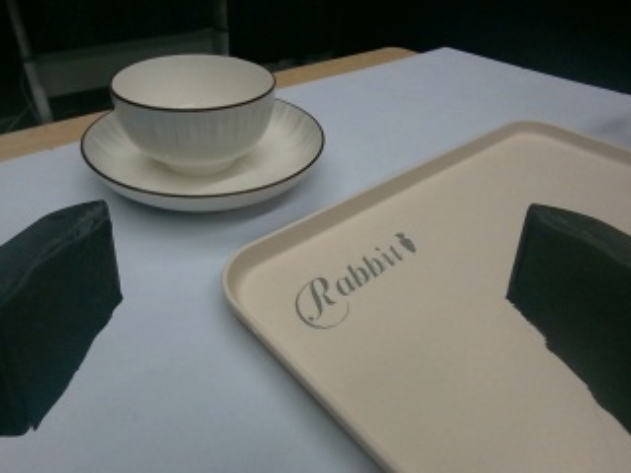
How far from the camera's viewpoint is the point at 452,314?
0.782ft

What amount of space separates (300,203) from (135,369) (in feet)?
0.54

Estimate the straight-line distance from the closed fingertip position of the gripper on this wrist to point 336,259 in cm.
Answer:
15.5

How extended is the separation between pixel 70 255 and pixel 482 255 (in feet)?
0.85

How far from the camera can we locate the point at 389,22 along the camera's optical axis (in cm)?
127.3

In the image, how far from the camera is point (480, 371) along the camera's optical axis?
21.0 centimetres

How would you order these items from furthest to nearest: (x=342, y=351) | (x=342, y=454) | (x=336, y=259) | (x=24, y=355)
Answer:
1. (x=336, y=259)
2. (x=342, y=351)
3. (x=342, y=454)
4. (x=24, y=355)

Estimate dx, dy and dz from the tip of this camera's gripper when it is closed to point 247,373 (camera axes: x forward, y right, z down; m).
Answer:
(0.086, -0.034, 0.062)

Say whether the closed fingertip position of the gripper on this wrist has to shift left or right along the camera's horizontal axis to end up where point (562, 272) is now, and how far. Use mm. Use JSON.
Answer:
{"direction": "right", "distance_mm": 43}

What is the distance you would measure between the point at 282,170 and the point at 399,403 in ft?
0.66

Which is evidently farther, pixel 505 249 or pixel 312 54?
pixel 312 54

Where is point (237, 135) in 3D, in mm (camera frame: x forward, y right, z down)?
(281, -52, -67)

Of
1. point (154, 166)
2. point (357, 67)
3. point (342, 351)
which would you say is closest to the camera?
point (342, 351)

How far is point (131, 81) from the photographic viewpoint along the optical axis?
0.31 metres

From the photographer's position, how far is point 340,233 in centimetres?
28.7

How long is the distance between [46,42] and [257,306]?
1.59 meters

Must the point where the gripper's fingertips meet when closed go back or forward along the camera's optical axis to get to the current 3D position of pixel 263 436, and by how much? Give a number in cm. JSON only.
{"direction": "forward", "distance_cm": 6.4}

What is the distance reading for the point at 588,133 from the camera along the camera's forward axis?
1.509 ft

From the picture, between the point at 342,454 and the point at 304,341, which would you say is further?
the point at 304,341

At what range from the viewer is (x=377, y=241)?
28.3 cm

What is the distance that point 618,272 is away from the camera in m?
0.07

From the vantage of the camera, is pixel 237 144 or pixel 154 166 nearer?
pixel 237 144

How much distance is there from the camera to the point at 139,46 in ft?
4.99

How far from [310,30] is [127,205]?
7.657 feet

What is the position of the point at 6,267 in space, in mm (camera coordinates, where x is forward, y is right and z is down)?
(60, -46, 5)

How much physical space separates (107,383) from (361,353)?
11.9 centimetres

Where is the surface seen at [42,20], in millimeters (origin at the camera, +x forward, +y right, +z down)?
(1345, -905, -716)
